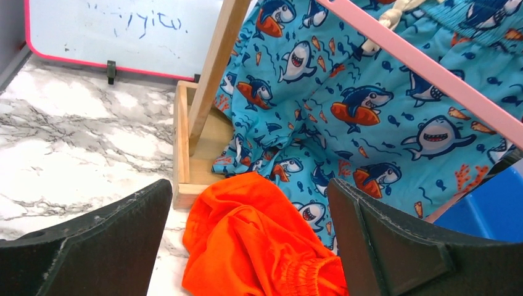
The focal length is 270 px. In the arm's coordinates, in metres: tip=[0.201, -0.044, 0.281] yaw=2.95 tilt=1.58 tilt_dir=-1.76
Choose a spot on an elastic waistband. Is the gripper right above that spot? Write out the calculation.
Elastic waistband: at (485, 21)
Where the gripper would land: (174, 292)
Gap right in the picture ~ 0.191 m
Gap up in the picture ~ 0.169 m
Picture right, in the arm's axes = (cos(yaw), sin(yaw)) = (cos(2.95), sin(2.95)) = (-0.982, 0.190)
Picture up, in the arm's axes = (-sin(yaw), cos(yaw)) = (-0.190, -0.982)
Move = gap right * picture right + gap up * picture up = 0.191 * (-0.982, 0.190) + 0.169 * (-0.190, -0.982) = (-0.220, -0.130) m
Target = tip + move = (0.201, -0.044) + (-0.220, -0.130) = (-0.019, -0.174) m
Distance to move = sqrt((-0.220)**2 + (-0.130)**2) = 0.256 m
Lined up (within 0.02 m)? 0.256 >= 0.02, so no
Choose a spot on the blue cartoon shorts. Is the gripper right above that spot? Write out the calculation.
Blue cartoon shorts: at (337, 114)
Where the gripper would land: (174, 292)
Gap right in the picture ~ 0.157 m
Gap up in the picture ~ 0.206 m
Picture right, in the arm's axes = (cos(yaw), sin(yaw)) = (cos(2.95), sin(2.95)) = (-0.982, 0.190)
Picture up, in the arm's axes = (-sin(yaw), cos(yaw)) = (-0.190, -0.982)
Move = gap right * picture right + gap up * picture up = 0.157 * (-0.982, 0.190) + 0.206 * (-0.190, -0.982) = (-0.193, -0.172) m
Target = tip + move = (0.201, -0.044) + (-0.193, -0.172) = (0.008, -0.216) m
Distance to move = sqrt((-0.193)**2 + (-0.172)**2) = 0.259 m
Lined up (within 0.02 m)? 0.259 >= 0.02, so no
